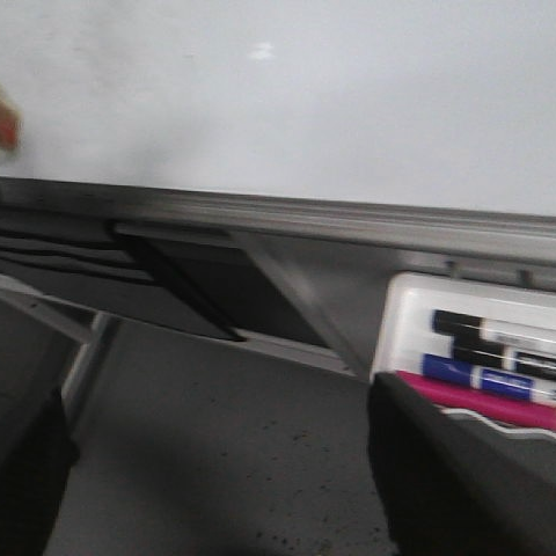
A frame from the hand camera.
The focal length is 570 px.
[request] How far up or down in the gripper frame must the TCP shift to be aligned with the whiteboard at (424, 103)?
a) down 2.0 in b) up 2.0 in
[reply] b) up 2.0 in
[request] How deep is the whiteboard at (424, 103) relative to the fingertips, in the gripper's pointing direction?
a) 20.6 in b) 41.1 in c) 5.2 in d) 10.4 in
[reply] c) 5.2 in
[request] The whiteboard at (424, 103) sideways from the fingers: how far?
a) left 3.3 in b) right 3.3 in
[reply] b) right 3.3 in
